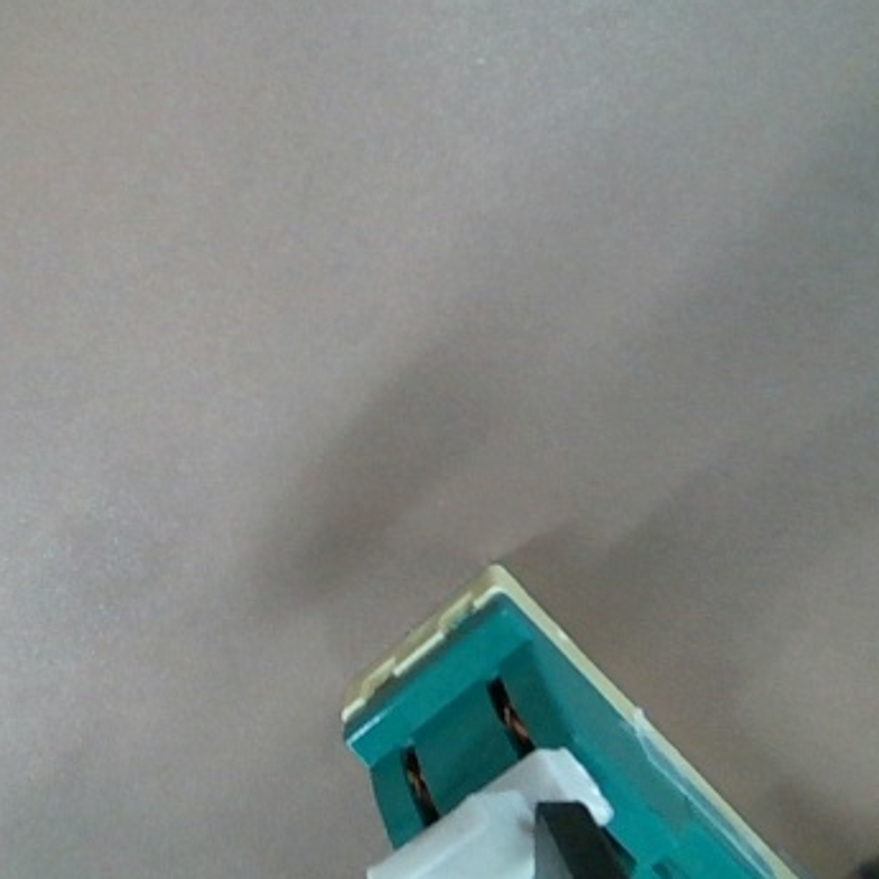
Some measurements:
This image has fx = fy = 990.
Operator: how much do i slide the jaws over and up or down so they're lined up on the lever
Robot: 1.4 inches right and 0.2 inches down
